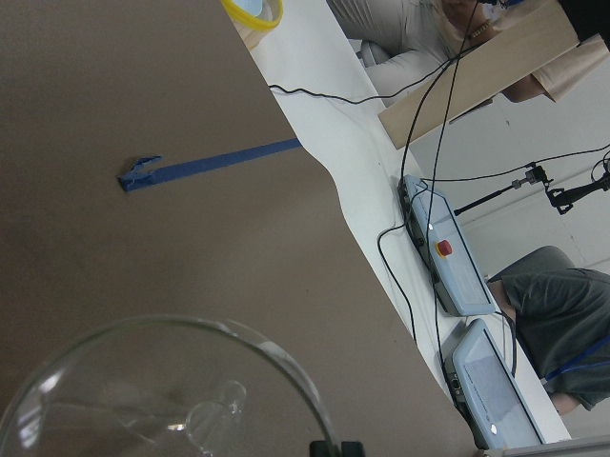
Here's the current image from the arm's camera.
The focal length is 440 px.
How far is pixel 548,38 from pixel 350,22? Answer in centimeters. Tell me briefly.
A string stretched from pixel 548,38 to pixel 350,22 would measure 65.6 cm.
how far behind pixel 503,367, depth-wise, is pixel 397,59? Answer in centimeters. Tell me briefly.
The range offset of pixel 397,59 beyond pixel 503,367 is 39.6 cm.
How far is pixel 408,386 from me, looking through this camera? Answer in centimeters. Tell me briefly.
The camera is separated from pixel 408,386 by 40.5 cm.
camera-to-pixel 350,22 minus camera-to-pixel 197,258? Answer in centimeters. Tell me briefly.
With pixel 197,258 set to zero depth, pixel 350,22 sits at 105.5 cm.
